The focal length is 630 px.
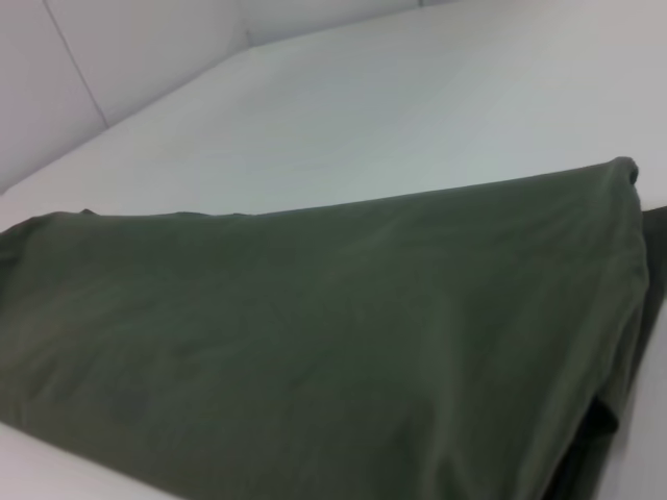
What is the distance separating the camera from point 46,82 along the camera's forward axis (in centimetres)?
94.6

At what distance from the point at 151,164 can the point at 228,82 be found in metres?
0.345

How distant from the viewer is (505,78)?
603 millimetres

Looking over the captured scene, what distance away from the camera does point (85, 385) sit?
1.137ft

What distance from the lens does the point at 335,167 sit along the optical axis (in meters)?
0.539

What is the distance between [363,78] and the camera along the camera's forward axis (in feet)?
2.565

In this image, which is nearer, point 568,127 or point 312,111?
point 568,127

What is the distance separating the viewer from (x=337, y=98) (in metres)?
0.742

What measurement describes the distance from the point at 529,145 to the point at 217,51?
2.944ft

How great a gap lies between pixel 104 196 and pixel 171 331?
0.368 meters

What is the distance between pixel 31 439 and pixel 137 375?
5.9cm

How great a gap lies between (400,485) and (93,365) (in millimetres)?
208

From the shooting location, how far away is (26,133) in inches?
36.49

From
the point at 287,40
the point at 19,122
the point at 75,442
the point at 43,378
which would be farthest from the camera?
the point at 287,40

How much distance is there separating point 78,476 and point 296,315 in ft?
0.418

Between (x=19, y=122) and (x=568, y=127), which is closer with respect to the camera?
(x=568, y=127)

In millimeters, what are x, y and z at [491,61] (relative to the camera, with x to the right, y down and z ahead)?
(159, -200, 665)

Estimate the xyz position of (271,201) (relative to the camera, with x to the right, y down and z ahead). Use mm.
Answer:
(-56, -42, 513)

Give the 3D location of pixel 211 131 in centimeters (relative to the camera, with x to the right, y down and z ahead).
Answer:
(-16.1, -15.2, 79.2)

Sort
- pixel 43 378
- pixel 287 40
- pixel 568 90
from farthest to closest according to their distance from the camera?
1. pixel 287 40
2. pixel 568 90
3. pixel 43 378

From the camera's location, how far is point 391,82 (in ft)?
2.382

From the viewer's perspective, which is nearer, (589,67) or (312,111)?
(589,67)

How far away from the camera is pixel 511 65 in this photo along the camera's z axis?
0.636 metres
